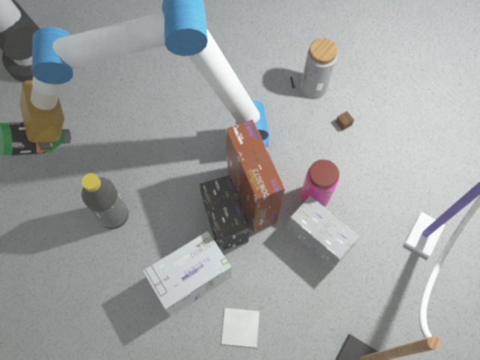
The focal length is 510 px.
What's the camera's distance to the cube at (344, 121)?
[1] 0.61 m [2] 1.14 m [3] 2.11 m
=> [2] 1.14 m
Which is closer to the camera if you compare pixel (212, 28) and the jar at (319, 67)?
[1] the jar at (319, 67) [2] pixel (212, 28)
=> [1] the jar at (319, 67)
From the camera, how far is the tile at (240, 328)?
[1] 0.99 m [2] 1.52 m
=> [1] 0.99 m
Would you say the box at (322, 232) sits under 0.7 m away from the camera?
[1] No [2] Yes
=> [1] No
